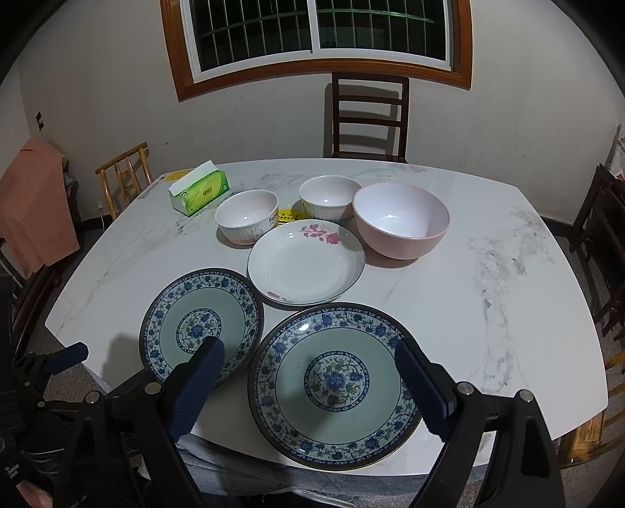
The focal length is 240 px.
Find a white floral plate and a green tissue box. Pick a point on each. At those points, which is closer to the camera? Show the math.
White floral plate: at (307, 260), depth ≈ 38.3 cm
Green tissue box: at (199, 190), depth ≈ 50.2 cm
Compare the depths: 38.3 < 50.2
Closer: white floral plate
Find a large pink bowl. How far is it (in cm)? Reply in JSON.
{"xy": [400, 219], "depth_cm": 40.0}
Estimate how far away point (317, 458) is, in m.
0.180
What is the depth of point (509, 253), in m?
0.353
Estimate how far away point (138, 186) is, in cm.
118.3
